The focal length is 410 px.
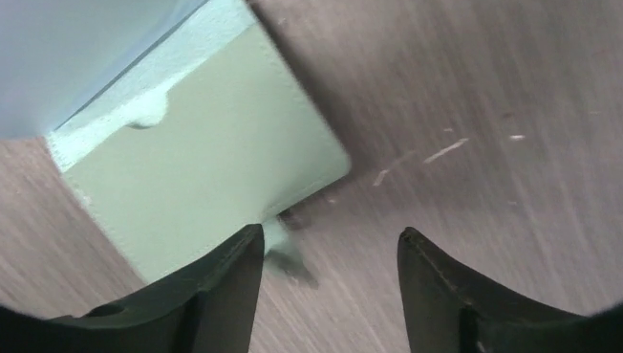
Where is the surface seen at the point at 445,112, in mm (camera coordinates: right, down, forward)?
(47, -22, 143)

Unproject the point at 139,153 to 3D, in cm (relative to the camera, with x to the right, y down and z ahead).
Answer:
(-6.6, -0.9, 16.3)

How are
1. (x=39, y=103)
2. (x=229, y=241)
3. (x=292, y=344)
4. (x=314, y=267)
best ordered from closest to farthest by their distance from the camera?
(x=229, y=241), (x=39, y=103), (x=314, y=267), (x=292, y=344)

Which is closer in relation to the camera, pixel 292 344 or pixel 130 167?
pixel 130 167

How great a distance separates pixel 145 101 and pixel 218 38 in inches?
1.47

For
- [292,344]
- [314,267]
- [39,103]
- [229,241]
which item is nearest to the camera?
[229,241]

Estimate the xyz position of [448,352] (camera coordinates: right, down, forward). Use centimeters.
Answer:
(2.8, 3.5, 8.1)

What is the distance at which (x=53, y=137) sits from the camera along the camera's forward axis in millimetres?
168

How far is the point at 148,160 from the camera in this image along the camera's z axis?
0.536 feet

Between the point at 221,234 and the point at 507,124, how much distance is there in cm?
11.9

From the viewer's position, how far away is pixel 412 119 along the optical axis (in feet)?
0.480

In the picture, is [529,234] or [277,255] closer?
[529,234]

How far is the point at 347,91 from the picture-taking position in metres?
0.146

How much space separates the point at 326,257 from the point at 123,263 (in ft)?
0.326

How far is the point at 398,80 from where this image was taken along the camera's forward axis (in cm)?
14.1

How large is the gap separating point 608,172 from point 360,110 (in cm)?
9.2

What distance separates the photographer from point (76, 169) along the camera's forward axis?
171 mm

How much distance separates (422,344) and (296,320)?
0.104 m

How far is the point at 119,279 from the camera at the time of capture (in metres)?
0.208

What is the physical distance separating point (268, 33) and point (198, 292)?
0.301 feet

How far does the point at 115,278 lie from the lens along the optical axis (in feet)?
0.682

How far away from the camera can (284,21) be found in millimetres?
140

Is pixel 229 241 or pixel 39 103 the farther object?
pixel 39 103
